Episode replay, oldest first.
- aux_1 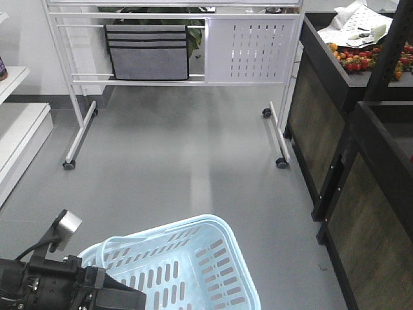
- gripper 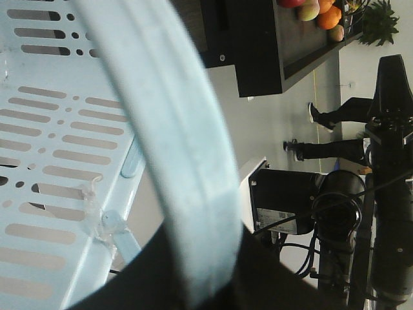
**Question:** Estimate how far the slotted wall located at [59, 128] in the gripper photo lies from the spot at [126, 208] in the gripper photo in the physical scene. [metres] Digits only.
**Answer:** 0.101

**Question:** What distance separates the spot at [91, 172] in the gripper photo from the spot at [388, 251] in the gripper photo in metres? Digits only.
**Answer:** 0.378

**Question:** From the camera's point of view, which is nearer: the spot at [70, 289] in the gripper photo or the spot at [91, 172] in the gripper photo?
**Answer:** spot at [70, 289] in the gripper photo

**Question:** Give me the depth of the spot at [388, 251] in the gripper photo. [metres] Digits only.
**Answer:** 0.408

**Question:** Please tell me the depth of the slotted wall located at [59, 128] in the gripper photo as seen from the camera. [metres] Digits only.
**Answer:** 0.282

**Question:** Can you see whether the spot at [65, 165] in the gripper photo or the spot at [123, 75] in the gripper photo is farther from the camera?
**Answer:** spot at [65, 165] in the gripper photo

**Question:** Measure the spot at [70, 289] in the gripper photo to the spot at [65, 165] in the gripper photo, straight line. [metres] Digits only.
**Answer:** 0.097

